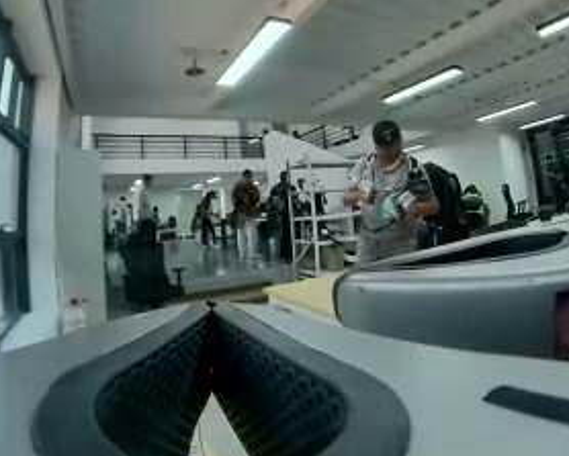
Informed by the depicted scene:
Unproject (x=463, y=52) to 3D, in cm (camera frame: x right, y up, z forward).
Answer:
(235.3, 203.6, 335.4)

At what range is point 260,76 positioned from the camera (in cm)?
358.7

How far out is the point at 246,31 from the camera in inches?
97.41

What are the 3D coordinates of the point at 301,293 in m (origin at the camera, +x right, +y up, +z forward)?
(0.095, -0.346, 1.694)

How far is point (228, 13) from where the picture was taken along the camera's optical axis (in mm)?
2155

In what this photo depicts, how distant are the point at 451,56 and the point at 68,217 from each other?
464.9 cm

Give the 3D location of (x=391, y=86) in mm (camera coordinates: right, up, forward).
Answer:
(1582, 1898, 4068)

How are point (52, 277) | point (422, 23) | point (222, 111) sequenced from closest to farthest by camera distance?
1. point (52, 277)
2. point (422, 23)
3. point (222, 111)

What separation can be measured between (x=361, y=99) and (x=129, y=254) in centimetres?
391.6

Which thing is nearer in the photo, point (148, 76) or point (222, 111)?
point (148, 76)

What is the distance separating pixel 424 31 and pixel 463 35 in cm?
43.1

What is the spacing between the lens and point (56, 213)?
2.219 metres

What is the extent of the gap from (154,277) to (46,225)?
50.18 inches

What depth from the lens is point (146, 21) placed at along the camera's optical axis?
2040 mm

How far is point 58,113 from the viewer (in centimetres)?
219.2

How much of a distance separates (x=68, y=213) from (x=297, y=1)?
264.8cm

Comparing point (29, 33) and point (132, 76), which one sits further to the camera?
point (132, 76)

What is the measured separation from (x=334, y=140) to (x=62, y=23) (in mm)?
4643

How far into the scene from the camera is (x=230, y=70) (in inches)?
100.67

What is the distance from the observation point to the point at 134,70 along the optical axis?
285.9 cm

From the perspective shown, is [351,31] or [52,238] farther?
[351,31]

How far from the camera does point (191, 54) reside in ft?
8.997

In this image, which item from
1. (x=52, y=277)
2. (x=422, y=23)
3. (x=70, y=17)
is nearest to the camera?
(x=70, y=17)
